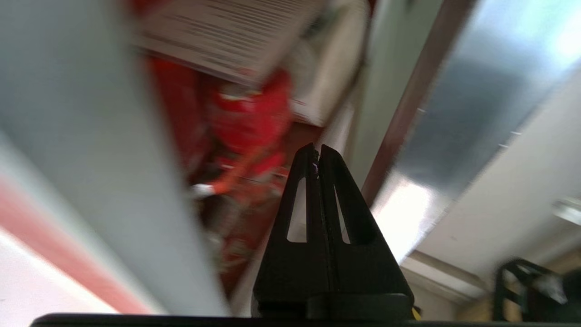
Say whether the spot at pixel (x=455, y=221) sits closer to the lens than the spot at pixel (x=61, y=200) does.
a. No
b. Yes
a
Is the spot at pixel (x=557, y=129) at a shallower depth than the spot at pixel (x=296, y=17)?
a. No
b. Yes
a
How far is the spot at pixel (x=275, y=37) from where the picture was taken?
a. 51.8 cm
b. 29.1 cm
b
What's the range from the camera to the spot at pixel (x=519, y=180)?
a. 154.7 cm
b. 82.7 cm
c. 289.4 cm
b
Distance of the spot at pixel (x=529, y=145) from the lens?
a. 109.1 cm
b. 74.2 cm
b
